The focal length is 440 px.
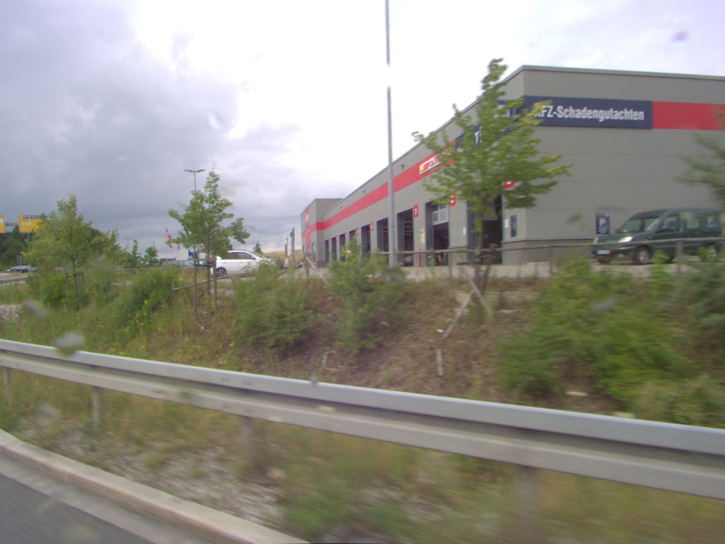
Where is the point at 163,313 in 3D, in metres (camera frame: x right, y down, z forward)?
(-6.47, 1.32, 14.09)

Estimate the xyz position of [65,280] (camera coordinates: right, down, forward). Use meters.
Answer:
(-15.52, 0.44, 22.29)

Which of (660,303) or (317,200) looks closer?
(660,303)

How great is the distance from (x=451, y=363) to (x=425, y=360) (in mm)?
1030

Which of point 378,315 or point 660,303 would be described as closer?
point 660,303

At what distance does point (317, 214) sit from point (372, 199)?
24.6 meters

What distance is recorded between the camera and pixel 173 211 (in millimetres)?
13401

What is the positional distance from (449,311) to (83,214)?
737 inches

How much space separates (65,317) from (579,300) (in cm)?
2162

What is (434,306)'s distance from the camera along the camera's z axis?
10.9m

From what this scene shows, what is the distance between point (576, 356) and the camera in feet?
24.2

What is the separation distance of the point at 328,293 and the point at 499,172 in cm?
594

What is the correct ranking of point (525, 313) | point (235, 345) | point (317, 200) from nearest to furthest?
point (525, 313) → point (235, 345) → point (317, 200)

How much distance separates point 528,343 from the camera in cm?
745

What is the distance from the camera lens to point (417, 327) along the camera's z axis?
10.4 metres

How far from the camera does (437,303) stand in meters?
10.9

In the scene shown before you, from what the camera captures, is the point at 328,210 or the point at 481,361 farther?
the point at 328,210

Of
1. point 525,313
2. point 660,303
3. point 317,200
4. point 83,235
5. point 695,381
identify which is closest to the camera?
point 695,381

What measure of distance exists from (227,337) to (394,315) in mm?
5510

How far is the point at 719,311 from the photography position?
7142 millimetres

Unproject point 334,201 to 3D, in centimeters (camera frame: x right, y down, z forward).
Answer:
(-396, -914, 6070)

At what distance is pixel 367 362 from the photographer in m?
10.1

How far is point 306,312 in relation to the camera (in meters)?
11.4
